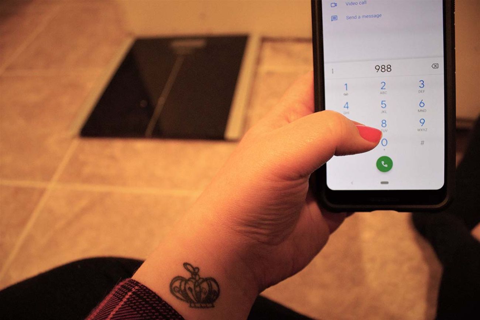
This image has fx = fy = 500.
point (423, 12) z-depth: 48 centimeters
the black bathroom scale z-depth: 87 centimeters
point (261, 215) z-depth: 48 centimeters
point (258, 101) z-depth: 84 centimeters
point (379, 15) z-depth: 48 centimeters
